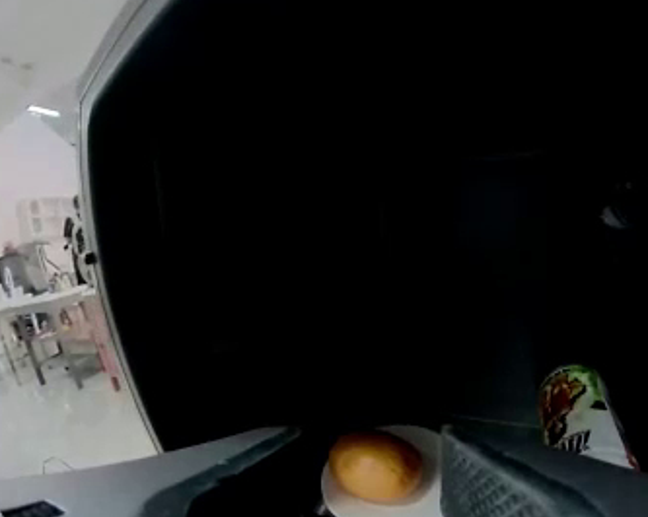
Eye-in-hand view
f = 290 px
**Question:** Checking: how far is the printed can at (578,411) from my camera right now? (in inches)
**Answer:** About 8.1 inches

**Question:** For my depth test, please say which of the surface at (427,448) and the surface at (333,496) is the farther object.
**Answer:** The surface at (427,448)

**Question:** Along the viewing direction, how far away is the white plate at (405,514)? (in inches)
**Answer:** About 8.7 inches

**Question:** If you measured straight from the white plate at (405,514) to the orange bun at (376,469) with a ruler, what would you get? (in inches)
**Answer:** About 2.4 inches

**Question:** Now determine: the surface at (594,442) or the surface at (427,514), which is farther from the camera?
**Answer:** The surface at (427,514)

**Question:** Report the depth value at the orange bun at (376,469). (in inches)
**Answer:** About 9.2 inches

